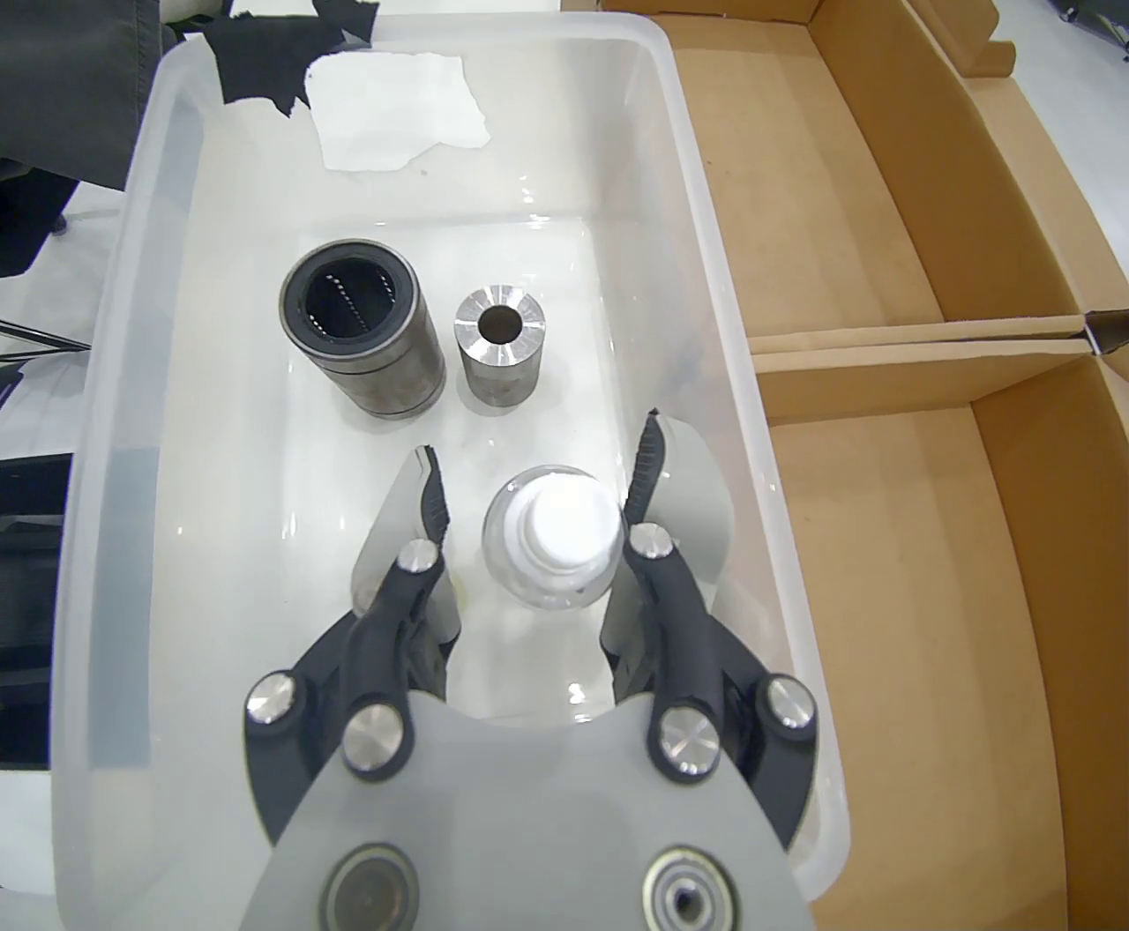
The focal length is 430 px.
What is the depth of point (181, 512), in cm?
15.1
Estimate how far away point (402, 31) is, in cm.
15.4
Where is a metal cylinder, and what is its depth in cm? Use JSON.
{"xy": [355, 309], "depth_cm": 18.8}
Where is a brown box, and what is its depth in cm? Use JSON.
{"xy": [919, 256], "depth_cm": 26.0}
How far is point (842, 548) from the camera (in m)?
0.21
